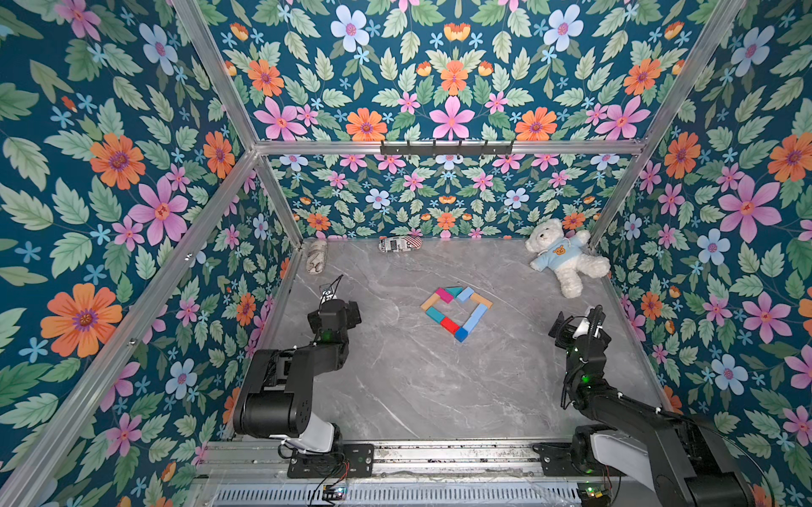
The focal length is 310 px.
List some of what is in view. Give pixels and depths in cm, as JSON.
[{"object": "magenta rectangular block", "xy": [445, 295], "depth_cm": 105.0}, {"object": "teal rectangular block", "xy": [433, 312], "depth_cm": 101.7}, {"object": "white teddy bear blue shirt", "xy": [559, 251], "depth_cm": 107.2}]
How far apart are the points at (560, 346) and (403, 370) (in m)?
0.439
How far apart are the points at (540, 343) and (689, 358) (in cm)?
37.5
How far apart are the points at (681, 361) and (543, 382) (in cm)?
37.3
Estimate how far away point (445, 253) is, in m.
1.191
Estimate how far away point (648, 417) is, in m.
0.490
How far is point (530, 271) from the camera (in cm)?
112.9
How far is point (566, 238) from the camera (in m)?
1.094
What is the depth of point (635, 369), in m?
0.899
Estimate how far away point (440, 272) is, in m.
1.125
